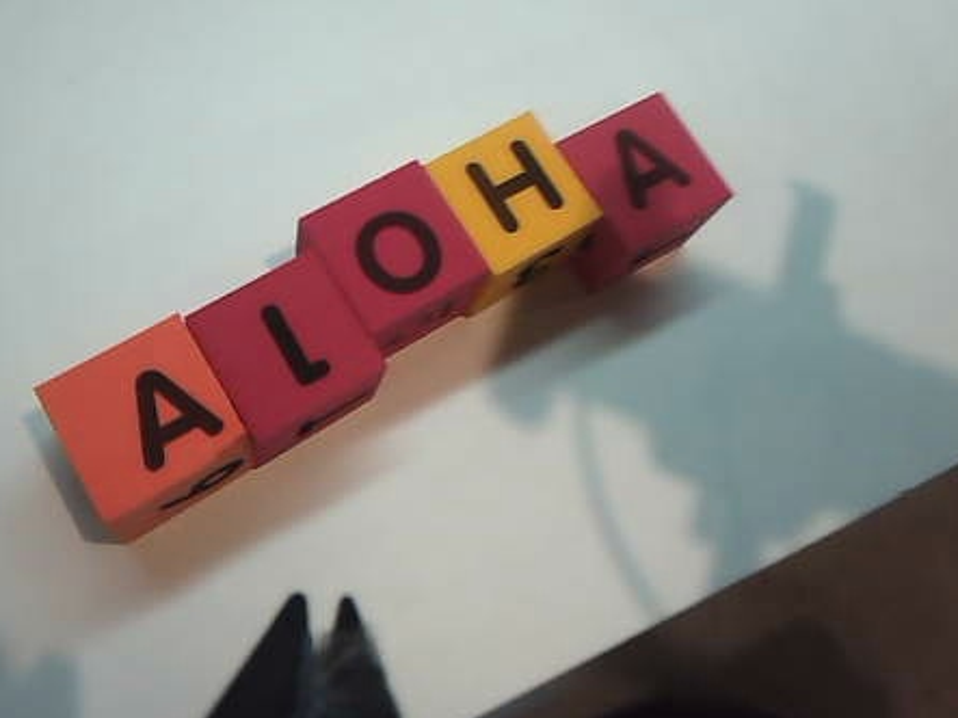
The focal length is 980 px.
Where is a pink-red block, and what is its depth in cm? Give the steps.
Position in the image: (392, 245)
Edge pixels: (354, 193), (434, 326)
Size in the image = √((434 - 354)² + (326 - 193)²) = 155 px
Actual size ≈ 5.9 cm
Distance from the camera = focal length × actual size / size in the image = 980 × 5.9 / 155 = 37.3 cm
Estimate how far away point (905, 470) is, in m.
0.396
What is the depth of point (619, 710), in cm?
106.9
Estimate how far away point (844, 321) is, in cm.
41.7
